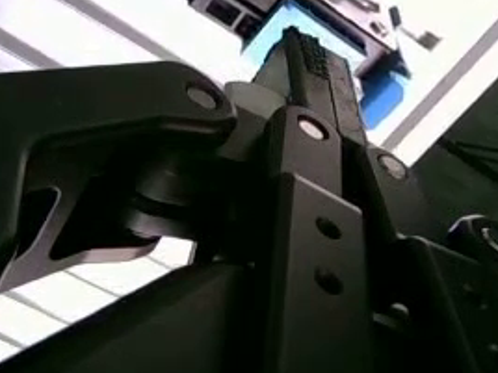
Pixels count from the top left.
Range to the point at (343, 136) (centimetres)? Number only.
12.8
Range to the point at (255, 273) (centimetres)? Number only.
9.2
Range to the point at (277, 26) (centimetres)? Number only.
18.1
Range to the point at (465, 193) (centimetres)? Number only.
139.8
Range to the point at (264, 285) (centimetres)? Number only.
8.7
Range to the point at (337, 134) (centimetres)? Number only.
12.8
